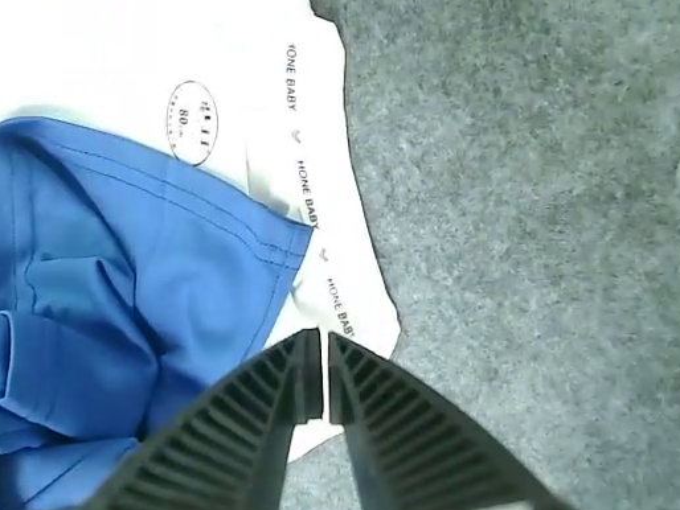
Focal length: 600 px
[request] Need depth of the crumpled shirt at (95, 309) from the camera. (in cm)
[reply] 24.4
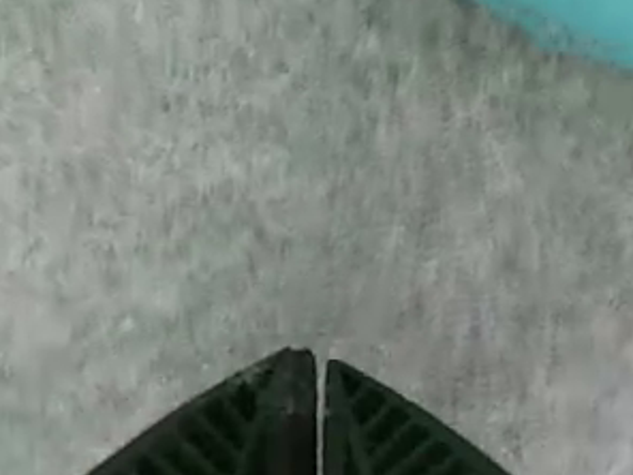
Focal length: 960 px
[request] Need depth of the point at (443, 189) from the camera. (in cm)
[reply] 21.5
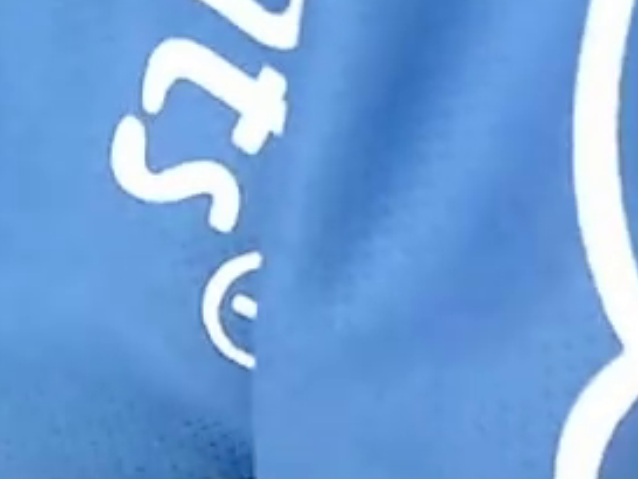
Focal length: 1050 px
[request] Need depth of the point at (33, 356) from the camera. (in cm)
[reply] 13.9
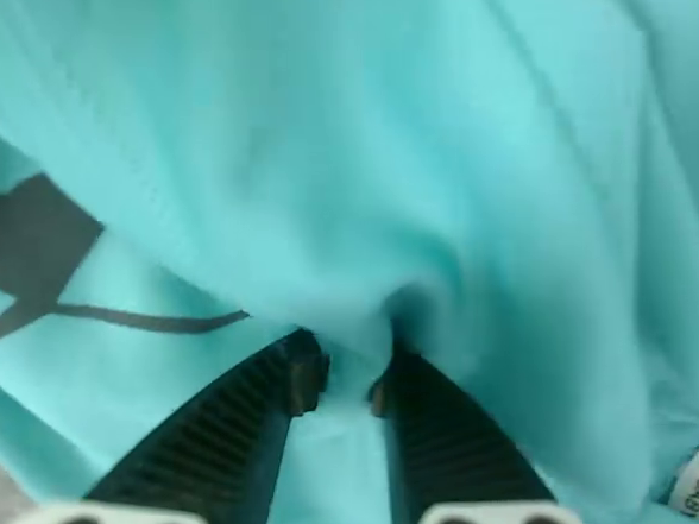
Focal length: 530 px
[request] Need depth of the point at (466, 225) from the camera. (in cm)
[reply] 11.6
